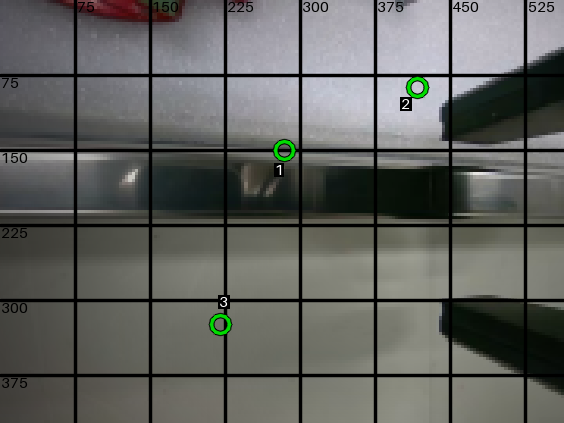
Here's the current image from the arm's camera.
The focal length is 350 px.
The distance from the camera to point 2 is 11 cm.
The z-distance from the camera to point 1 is 9 cm.
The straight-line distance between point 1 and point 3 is 5 cm.
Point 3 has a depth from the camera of 9 cm.
